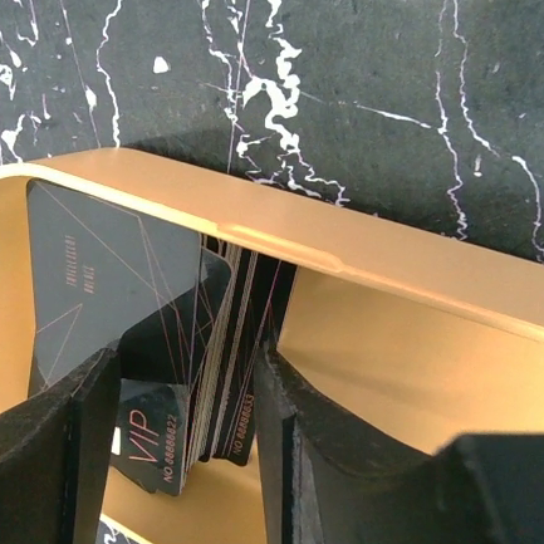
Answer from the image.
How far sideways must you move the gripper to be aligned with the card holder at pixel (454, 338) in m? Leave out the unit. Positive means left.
-0.067
